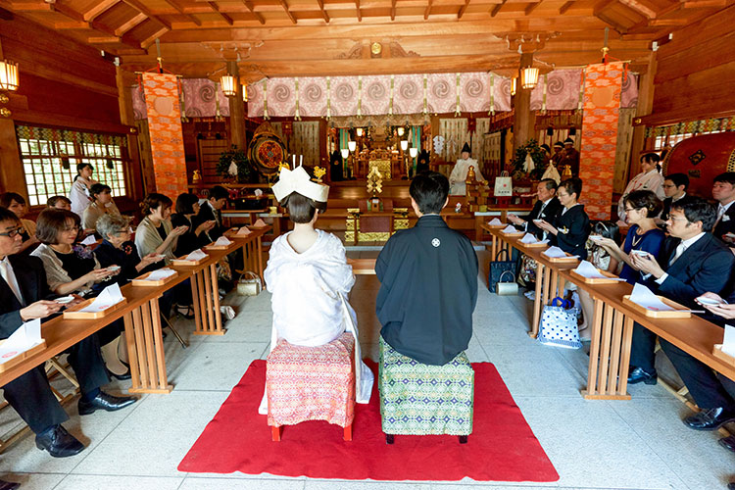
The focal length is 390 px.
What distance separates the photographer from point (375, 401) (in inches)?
106

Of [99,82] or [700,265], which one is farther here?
[99,82]

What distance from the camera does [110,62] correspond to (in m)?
7.64

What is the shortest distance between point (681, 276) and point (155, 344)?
371 cm

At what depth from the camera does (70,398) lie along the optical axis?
2.75m

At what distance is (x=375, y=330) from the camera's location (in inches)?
151

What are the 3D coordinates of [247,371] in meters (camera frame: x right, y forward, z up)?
(-0.96, 3.10, -1.02)

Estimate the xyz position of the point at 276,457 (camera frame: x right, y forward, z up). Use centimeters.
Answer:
(-51, 218, -120)

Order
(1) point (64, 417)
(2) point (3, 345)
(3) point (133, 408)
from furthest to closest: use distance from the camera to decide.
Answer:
(3) point (133, 408) > (1) point (64, 417) > (2) point (3, 345)

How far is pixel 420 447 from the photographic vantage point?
2.23 m

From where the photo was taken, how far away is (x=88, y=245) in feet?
12.2

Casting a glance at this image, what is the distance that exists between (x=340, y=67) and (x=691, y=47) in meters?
6.14

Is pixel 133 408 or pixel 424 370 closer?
pixel 424 370

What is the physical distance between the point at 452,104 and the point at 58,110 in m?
6.90

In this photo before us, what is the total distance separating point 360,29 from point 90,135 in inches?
215

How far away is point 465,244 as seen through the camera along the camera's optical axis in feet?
6.73

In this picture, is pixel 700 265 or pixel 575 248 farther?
pixel 575 248

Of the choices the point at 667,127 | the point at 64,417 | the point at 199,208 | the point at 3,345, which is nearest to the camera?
the point at 3,345

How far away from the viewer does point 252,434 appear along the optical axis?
237 centimetres

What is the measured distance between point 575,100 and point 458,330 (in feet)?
23.7

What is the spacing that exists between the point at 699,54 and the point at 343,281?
7.88 meters

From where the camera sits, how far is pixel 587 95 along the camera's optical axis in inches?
275

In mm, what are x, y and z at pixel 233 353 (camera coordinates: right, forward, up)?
(-1191, 3436, -964)
